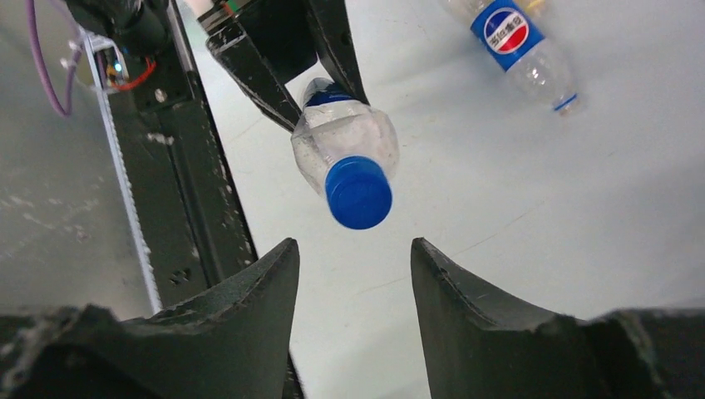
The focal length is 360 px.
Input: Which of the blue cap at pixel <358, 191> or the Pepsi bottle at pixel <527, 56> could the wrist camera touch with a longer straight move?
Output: the Pepsi bottle
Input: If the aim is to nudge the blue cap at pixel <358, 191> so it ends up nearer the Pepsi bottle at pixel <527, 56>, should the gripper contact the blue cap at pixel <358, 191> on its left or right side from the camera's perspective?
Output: left
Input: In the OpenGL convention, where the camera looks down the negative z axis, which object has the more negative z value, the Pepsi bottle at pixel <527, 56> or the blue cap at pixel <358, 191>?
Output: the Pepsi bottle
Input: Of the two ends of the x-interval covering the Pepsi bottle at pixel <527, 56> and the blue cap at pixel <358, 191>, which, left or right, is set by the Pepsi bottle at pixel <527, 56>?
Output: right
